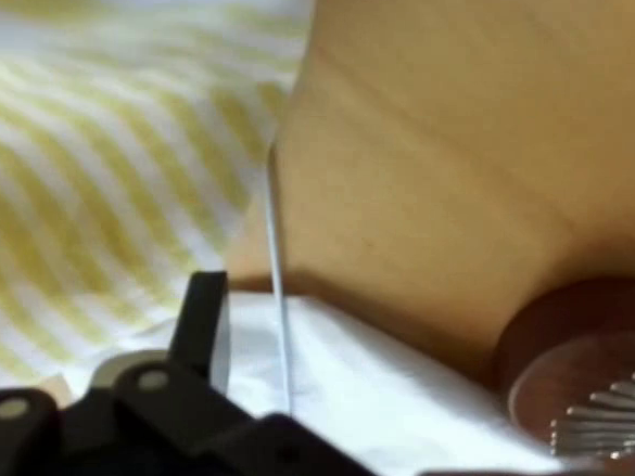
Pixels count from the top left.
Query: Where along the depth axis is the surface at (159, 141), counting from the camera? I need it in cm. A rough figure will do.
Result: Its depth is about 15 centimeters.
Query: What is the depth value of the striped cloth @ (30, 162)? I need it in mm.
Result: Maybe 146 millimeters.
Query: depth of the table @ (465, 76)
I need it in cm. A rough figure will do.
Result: It's roughly 16 centimeters from the lens.
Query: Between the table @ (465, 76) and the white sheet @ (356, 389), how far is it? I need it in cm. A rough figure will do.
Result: Roughly 10 centimeters in a straight line.
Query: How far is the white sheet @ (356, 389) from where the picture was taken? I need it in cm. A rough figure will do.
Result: Roughly 22 centimeters.
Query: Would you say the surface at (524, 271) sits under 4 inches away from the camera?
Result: No
